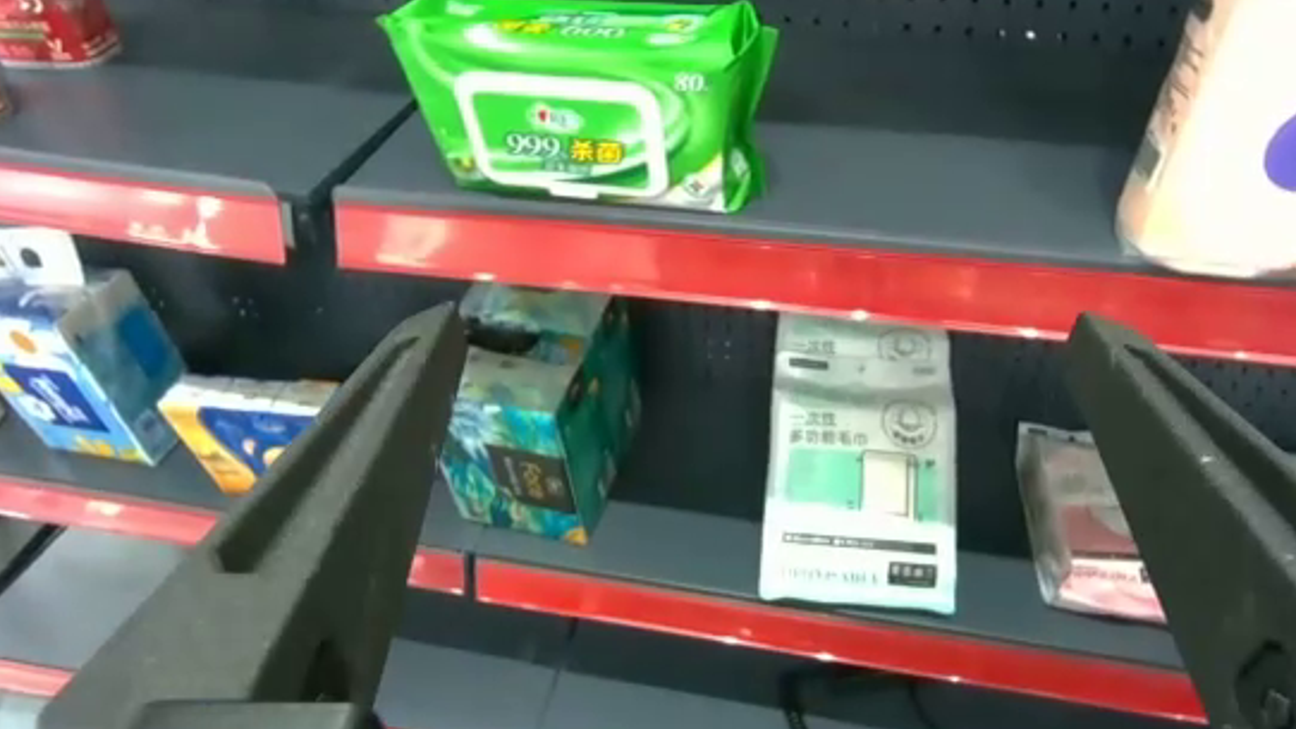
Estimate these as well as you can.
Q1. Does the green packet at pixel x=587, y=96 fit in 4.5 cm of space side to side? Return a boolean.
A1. False

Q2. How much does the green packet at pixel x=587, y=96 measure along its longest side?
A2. Around 17.8 cm.

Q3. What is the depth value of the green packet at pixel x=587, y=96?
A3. Around 39.2 cm.

